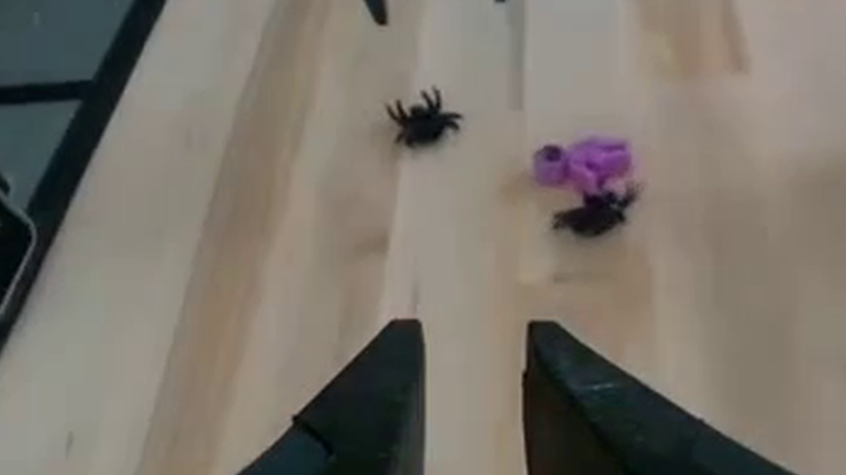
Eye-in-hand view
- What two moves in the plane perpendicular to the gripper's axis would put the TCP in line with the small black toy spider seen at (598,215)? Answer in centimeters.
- 5.2 centimeters to the right / 3.3 centimeters down
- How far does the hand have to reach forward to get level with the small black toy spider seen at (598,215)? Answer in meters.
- 0.158 meters
